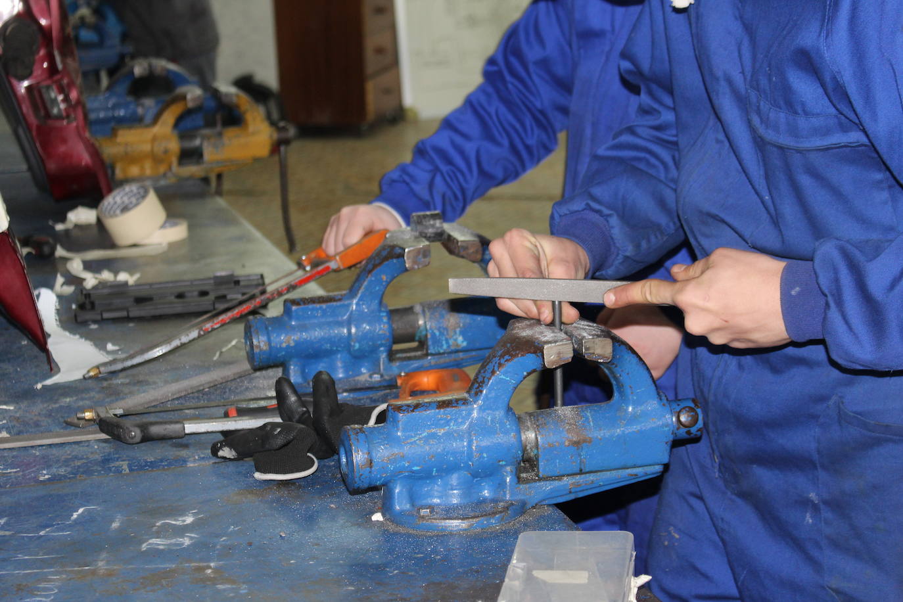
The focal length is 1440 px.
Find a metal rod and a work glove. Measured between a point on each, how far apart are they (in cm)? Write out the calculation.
Metal rod: pixel (285, 198), depth ≈ 283.9 cm
Work glove: pixel (297, 430), depth ≈ 143.0 cm
Difference across the image ≈ 37.4 cm
Depth difference = 283.9 − 143.0 = 140.9 cm
Straight-line distance = √(difference across the image² + depth difference²) = √(37.4² + 140.9²) = 145.8 cm
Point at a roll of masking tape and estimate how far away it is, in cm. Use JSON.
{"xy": [131, 214], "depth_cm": 213.1}
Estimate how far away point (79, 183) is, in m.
2.26
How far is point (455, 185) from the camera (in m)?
1.99
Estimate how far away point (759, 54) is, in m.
1.40
